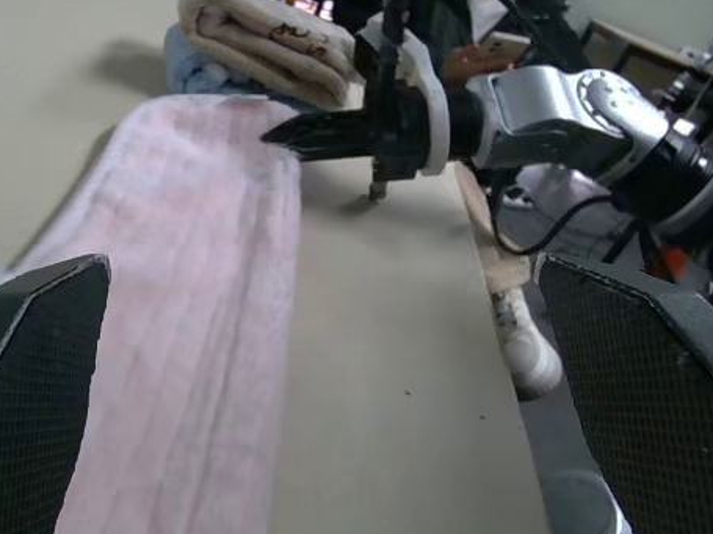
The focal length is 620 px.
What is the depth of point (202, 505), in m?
0.19
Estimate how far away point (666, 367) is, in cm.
7.0
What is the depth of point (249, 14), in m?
0.46
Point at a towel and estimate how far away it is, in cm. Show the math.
Pixel: (285, 47)
Edges: (178, 6), (356, 77)
Apparent size = √((356 − 178)² + (77 − 6)²) = 192 px
Real size ≈ 14.5 cm
Depth = focal length × real size ÷ apparent size = 620 × 14.5 ÷ 192 = 46.8 cm
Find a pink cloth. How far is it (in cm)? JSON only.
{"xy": [188, 202], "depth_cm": 33.6}
